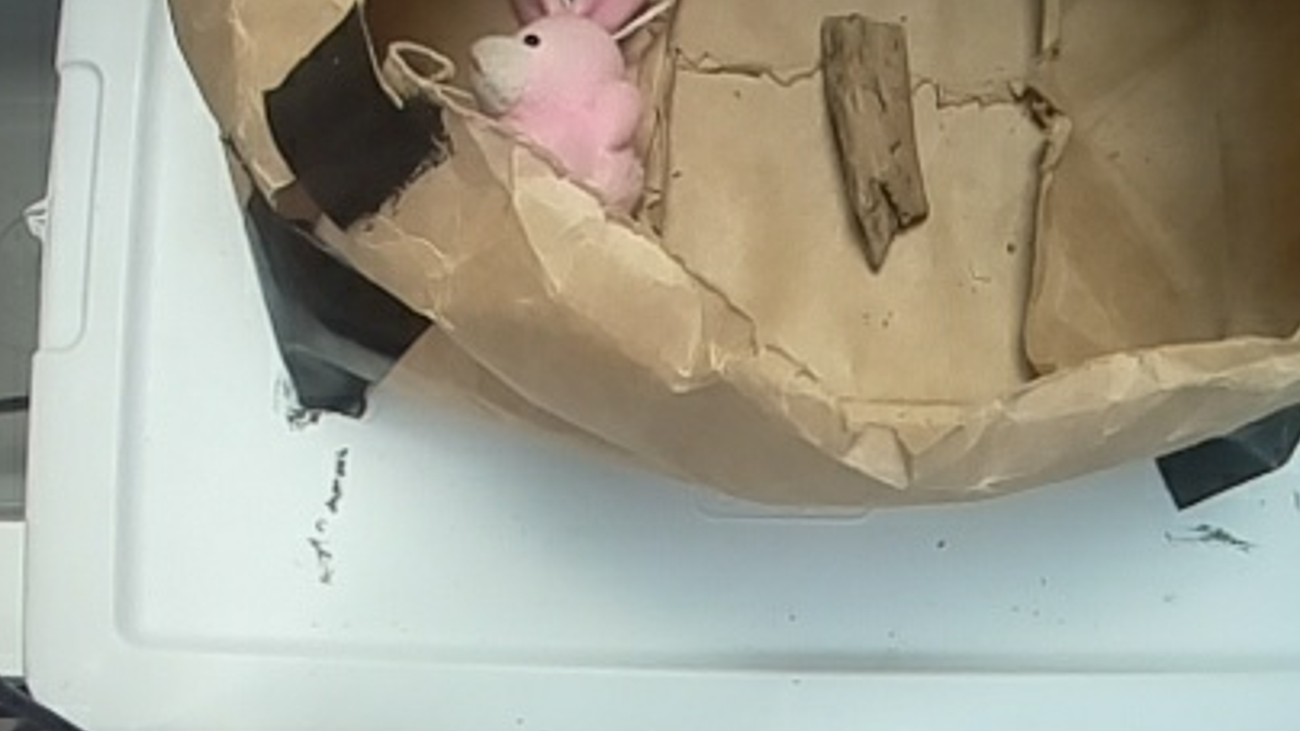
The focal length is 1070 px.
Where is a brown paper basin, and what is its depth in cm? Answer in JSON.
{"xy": [715, 388], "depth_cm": 15.5}
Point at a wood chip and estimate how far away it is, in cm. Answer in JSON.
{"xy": [873, 130], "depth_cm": 27.2}
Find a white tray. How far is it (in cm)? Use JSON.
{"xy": [780, 597], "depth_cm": 27.8}
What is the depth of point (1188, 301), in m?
0.278
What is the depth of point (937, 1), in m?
0.286
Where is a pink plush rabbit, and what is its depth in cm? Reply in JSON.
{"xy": [571, 91], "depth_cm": 25.0}
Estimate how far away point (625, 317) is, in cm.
16.2
